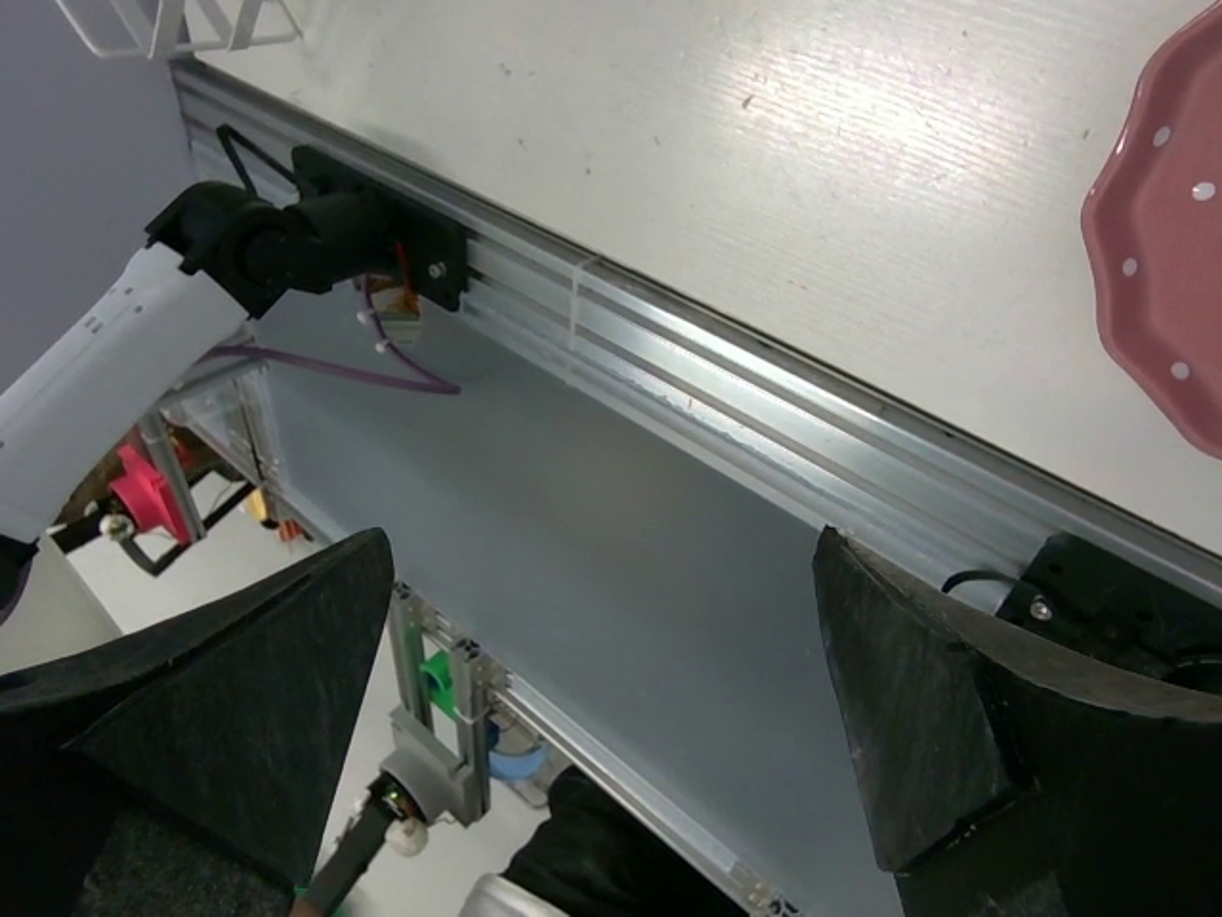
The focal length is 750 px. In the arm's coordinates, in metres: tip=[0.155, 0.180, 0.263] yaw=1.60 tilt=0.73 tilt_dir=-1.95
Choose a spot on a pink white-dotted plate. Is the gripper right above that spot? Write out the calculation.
Pink white-dotted plate: pixel (1152, 214)
Going straight down, the gripper lands at: (1009, 227)
Gap right in the image ≈ 0.048 m
Gap up in the image ≈ 0.017 m
Image right, in the arm's axes = (cos(yaw), sin(yaw)) = (cos(1.60), sin(1.60)) = (-0.029, 1.000)
Image up, in the arm's axes = (-sin(yaw), cos(yaw)) = (-1.000, -0.029)
Move = gap right · image right + gap up · image up = 0.048 · (-0.029, 1.000) + 0.017 · (-1.000, -0.029) = (-0.018, 0.048) m
Goal = tip + move = (0.155, 0.180) + (-0.018, 0.048) = (0.137, 0.228) m
Distance to move = √((-0.018)² + 0.048²) = 0.051 m
Lined up (within 0.02 m)? 0.051 ≥ 0.02, so no
